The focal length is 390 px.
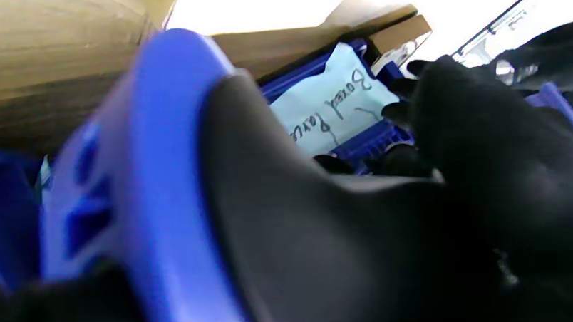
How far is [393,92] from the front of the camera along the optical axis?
439 mm

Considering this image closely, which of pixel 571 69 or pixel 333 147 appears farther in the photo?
pixel 333 147

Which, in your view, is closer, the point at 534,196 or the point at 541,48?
the point at 534,196

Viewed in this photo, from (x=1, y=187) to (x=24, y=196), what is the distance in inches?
0.53

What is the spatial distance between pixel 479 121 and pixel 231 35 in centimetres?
27.3

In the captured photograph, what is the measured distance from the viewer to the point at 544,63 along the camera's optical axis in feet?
0.731

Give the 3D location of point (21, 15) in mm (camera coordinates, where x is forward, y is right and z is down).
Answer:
(182, -127, -70)

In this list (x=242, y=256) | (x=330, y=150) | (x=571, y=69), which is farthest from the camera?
(x=330, y=150)

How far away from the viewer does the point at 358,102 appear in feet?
1.438

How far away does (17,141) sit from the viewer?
0.270m

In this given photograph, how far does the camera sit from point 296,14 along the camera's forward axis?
241mm

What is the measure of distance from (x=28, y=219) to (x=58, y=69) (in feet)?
0.312

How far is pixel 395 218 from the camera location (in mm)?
64

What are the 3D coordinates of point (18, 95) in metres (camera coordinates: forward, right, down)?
(0.229, -0.159, -0.039)

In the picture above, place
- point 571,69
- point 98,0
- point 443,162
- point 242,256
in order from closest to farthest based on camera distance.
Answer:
point 242,256 → point 443,162 → point 98,0 → point 571,69

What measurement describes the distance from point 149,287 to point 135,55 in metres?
0.246

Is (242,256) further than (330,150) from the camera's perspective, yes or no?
No

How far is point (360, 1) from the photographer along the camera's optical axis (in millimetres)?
399

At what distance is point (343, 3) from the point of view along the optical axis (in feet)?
1.246

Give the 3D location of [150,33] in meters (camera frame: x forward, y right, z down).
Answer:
(0.248, -0.088, -0.083)

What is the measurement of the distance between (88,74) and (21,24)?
0.063 metres

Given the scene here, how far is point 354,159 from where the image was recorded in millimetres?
413

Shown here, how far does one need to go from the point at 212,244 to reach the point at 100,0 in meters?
0.200
